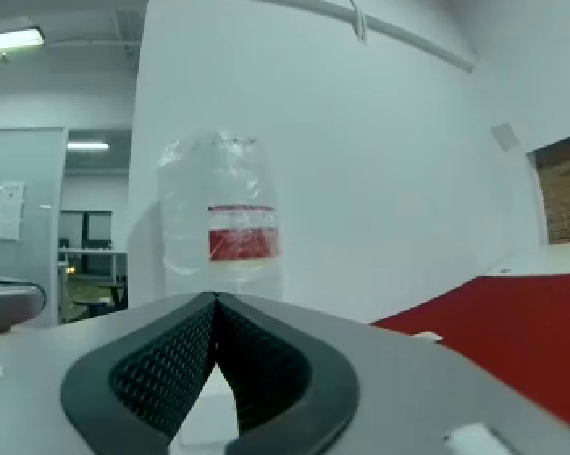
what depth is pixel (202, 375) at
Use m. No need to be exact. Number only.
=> 0.10
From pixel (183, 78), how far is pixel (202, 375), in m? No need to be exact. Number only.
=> 0.80
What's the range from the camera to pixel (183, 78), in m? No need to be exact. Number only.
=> 0.63
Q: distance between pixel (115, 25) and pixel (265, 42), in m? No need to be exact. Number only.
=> 1.90
